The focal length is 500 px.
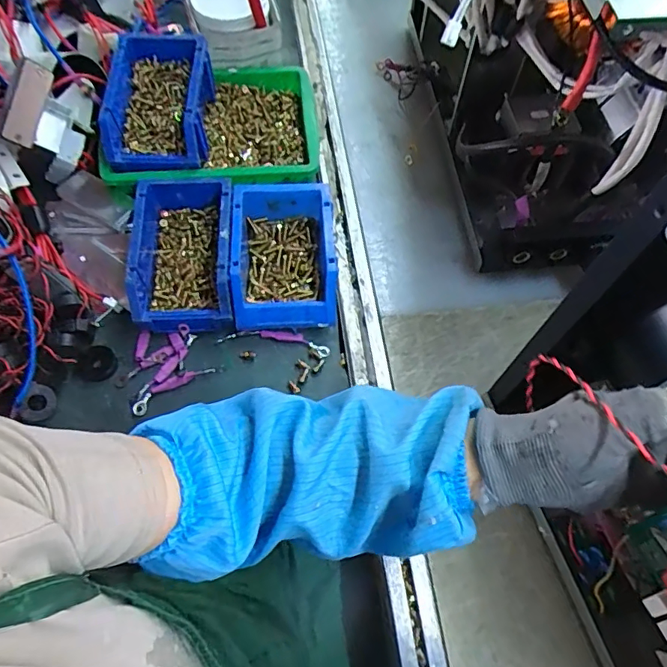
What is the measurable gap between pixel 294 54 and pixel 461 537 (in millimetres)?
756

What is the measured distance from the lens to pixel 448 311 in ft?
1.967

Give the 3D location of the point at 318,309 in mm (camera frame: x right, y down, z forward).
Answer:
(-15, -25, 532)

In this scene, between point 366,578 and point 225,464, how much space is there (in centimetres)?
33.6

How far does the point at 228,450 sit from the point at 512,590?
31.3 centimetres

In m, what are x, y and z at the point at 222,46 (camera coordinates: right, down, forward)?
(-0.140, -0.363, 0.639)

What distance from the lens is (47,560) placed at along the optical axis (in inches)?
9.09

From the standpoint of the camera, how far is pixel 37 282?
1.634ft

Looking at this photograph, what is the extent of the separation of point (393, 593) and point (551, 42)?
0.688m

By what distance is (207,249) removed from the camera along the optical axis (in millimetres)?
571

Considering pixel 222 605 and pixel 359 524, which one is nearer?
pixel 359 524

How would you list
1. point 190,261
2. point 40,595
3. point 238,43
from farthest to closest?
1. point 238,43
2. point 190,261
3. point 40,595

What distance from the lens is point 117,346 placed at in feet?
1.780

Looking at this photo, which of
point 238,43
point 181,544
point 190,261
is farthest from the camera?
point 238,43

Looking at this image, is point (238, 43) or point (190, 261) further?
point (238, 43)

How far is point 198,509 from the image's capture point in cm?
30.7

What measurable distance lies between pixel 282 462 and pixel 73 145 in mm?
495

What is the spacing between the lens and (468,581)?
470mm

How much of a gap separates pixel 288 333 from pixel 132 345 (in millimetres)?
169

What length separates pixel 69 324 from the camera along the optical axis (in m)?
0.513

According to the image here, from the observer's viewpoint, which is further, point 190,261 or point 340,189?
point 340,189

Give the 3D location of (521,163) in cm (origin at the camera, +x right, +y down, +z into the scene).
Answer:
(22.5, -20.4, 60.5)

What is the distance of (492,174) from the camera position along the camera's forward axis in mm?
628
